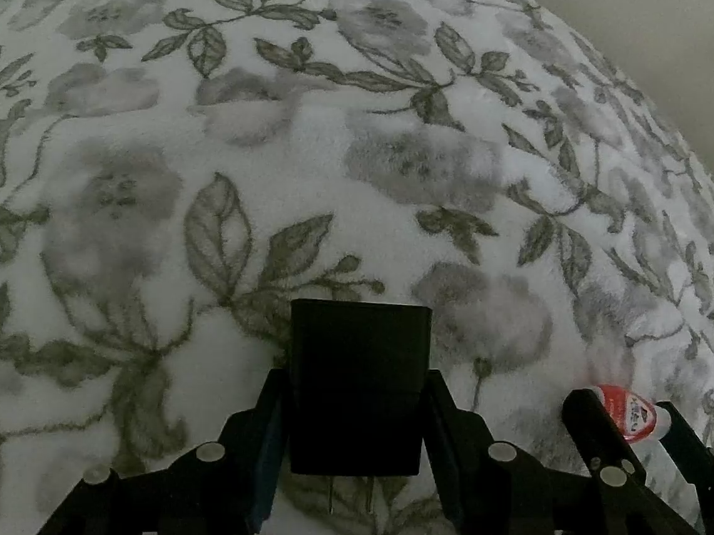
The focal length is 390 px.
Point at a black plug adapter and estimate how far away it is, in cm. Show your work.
Pixel: (357, 356)
Endpoints: (291, 386), (421, 391)
Size in pixels = √((421 − 291)² + (391 − 386)²) = 130 px
Actual size ≈ 3.7 cm
Distance from the camera = focal length × actual size ÷ size in pixels = 390 × 3.7 ÷ 130 = 11.1 cm
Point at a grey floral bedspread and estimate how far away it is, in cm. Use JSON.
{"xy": [190, 107], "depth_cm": 14.3}
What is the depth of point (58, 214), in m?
0.118
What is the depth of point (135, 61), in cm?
14.7
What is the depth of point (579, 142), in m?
0.202
